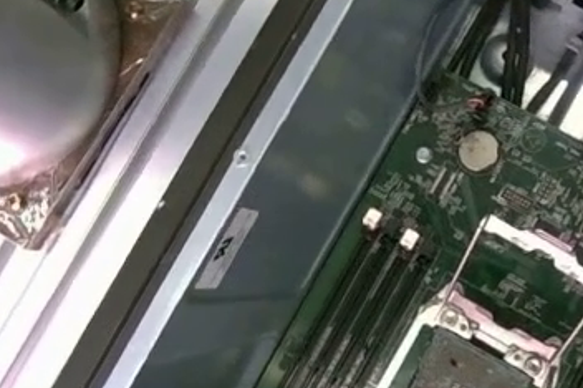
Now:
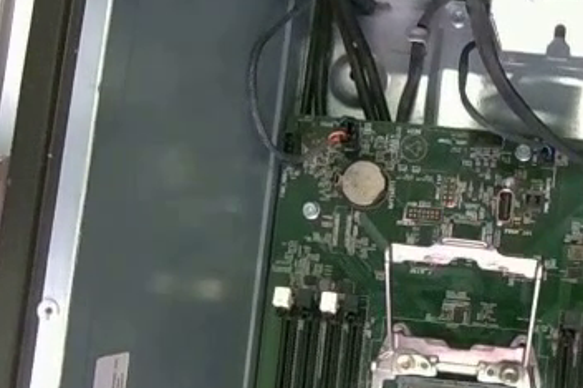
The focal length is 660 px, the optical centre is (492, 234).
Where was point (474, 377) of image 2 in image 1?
[502, 355]
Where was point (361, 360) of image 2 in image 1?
[413, 300]
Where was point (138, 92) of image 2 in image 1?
[367, 9]
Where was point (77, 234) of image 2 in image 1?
[288, 106]
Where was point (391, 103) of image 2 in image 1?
[527, 93]
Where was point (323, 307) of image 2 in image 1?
[403, 241]
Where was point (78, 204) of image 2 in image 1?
[299, 84]
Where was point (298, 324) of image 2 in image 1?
[373, 246]
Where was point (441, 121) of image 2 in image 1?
[563, 127]
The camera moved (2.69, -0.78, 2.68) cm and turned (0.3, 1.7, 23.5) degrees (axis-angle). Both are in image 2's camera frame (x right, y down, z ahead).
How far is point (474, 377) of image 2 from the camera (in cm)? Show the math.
Match in image 1: (502, 355)
Lens distortion: small
Corrected for the turn = (502, 355) rotated by (-0.3, -1.7, -23.5) degrees = (531, 348)
Shift in x = 531 - 474 = 57 px
Pixels from centre = 531 - 492 = 39 px
Depth = (focal length · move right - pixels from centre · move ahead) / shift = (660 · 2.69 - 39 · 2.68) / 57 = (1775.4 - 104.52) / 57 = 1670.88 / 57 = 29.3 cm
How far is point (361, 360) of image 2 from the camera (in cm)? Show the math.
Match in image 1: (413, 300)
Lens distortion: small
Corrected for the turn = (413, 300) rotated by (-0.3, -1.7, -23.5) degrees = (427, 334)
Shift in x = 427 - 361 = 66 px
Pixels from centre = 427 - 492 = -65 px
Depth = (focal length · move right - pixels from centre · move ahead) / shift = (660 · 2.69 - (-65) · 2.68) / 66 = (1775.4 - (-174.2)) / 66 = 1949.6 / 66 = 29.5 cm
